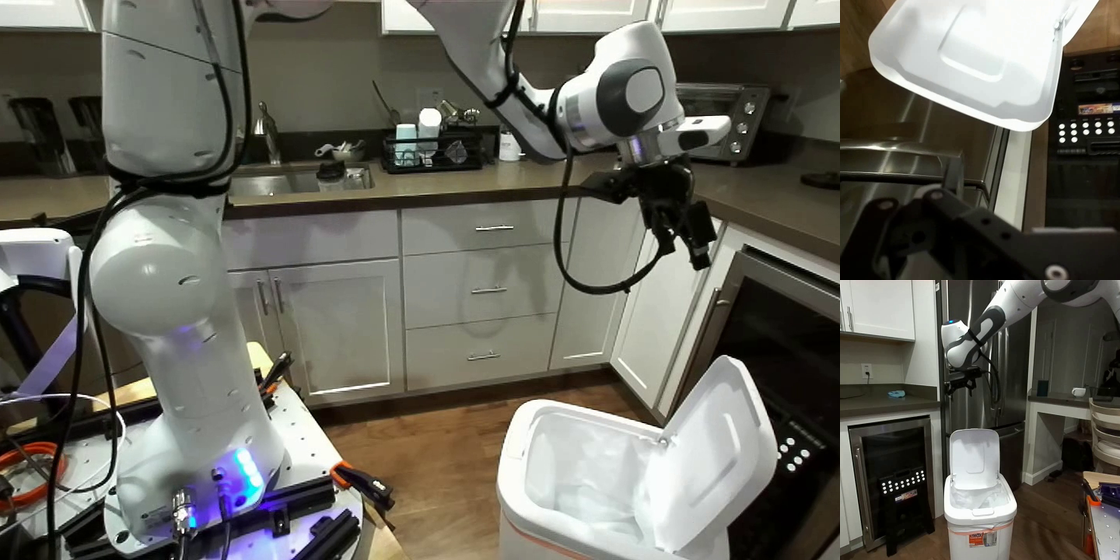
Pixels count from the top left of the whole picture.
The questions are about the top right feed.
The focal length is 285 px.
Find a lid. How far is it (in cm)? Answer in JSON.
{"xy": [975, 74], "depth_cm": 42.3}
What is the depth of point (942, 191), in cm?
11.7
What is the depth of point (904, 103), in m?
1.076
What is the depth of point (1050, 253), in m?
0.077
